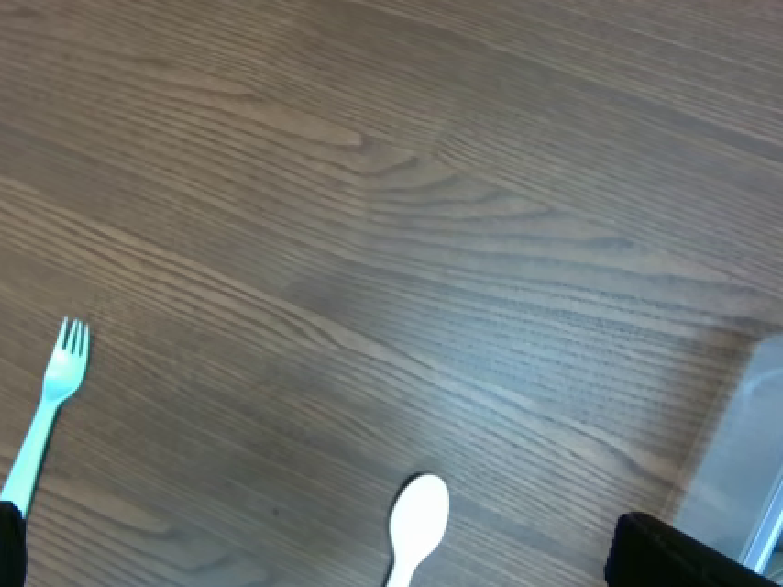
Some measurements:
Is it false or true that the fork at (70, 354) lies on the side of the white spoon at (420, 512) opposite the right?
True
Name the side of the fork at (70, 354) where the white spoon at (420, 512) is, left or right.
Right
Which is nearer to bumping into the top border of the picture: the white spoon at (420, 512) or the fork at (70, 354)?
The fork
